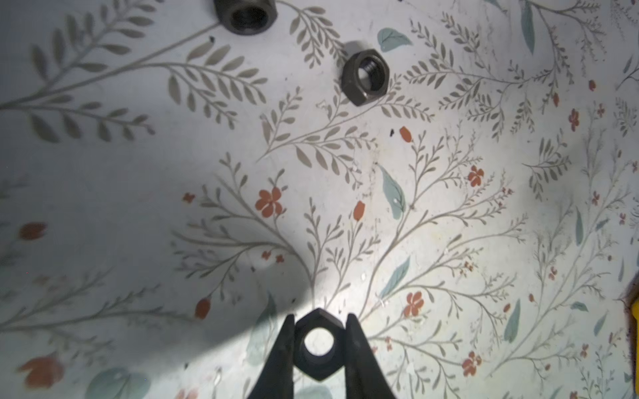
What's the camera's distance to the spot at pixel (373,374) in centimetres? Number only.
6.4
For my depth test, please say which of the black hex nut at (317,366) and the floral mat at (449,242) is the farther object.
floral mat
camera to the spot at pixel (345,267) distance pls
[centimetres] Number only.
12.0
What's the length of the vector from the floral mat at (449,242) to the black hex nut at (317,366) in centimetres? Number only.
11.1
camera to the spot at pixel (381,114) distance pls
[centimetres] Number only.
12.3
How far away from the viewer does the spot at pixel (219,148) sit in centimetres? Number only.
9.5
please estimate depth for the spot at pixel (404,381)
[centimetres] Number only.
14.0
